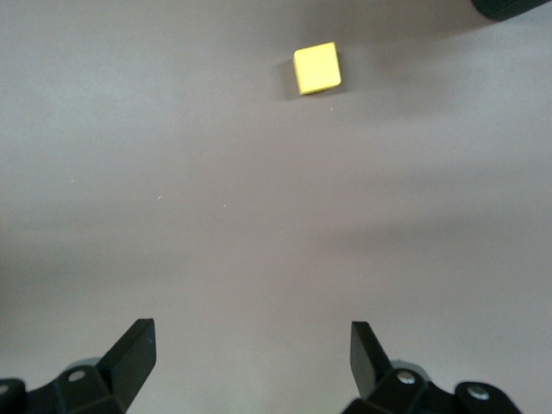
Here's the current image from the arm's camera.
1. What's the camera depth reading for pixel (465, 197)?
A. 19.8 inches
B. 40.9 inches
A
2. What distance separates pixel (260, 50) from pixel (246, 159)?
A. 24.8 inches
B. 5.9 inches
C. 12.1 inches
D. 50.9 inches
B
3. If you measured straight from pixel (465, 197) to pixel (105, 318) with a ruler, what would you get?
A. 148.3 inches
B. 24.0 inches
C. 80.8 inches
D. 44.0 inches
B
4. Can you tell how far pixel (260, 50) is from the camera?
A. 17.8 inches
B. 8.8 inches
A
